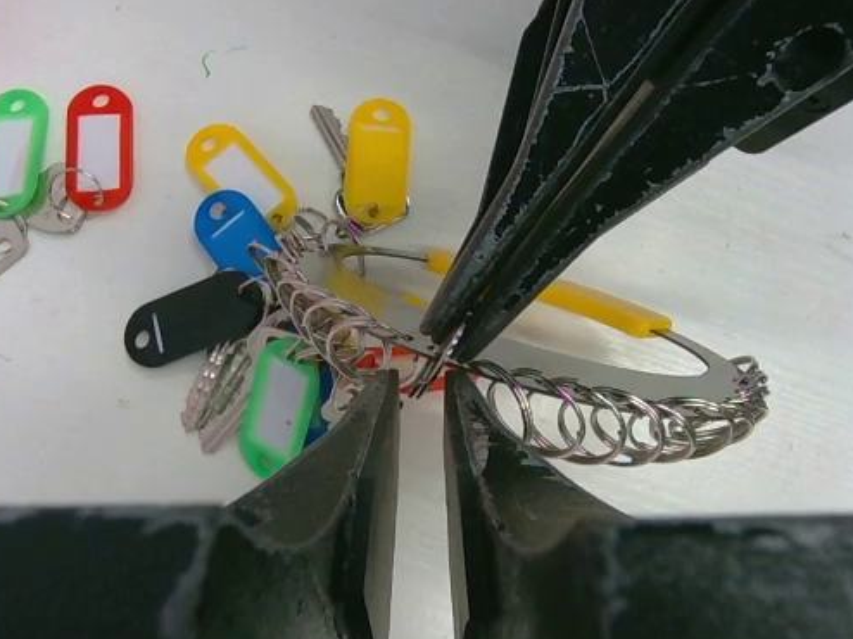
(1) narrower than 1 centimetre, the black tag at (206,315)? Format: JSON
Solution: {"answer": false}
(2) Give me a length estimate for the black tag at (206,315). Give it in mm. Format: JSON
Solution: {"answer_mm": 47}
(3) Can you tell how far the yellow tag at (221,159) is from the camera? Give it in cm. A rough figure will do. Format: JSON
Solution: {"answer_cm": 24}
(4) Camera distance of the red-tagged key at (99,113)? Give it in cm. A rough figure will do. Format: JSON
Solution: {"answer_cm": 24}
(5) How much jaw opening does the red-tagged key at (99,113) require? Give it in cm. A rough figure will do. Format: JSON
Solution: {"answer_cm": 2}
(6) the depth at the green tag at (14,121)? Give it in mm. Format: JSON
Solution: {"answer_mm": 233}
